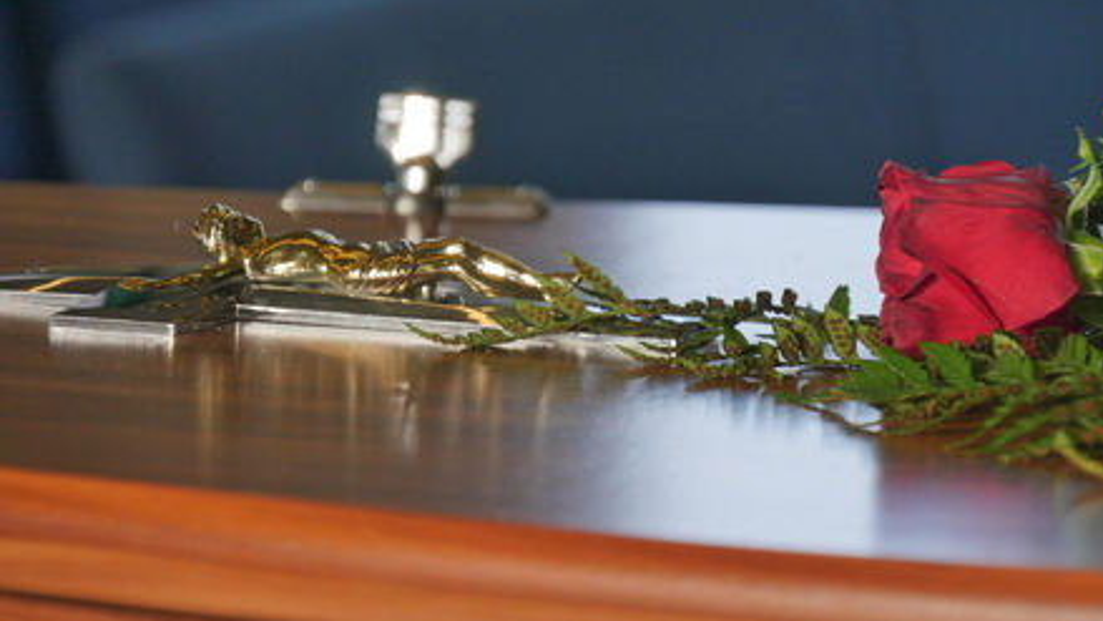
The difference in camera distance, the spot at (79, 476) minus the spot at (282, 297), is -262 mm.
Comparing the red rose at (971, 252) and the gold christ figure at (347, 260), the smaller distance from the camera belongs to the red rose.
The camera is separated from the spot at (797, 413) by 687 mm.
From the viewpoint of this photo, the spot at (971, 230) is 649 mm away.
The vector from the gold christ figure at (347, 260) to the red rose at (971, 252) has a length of 267 mm.
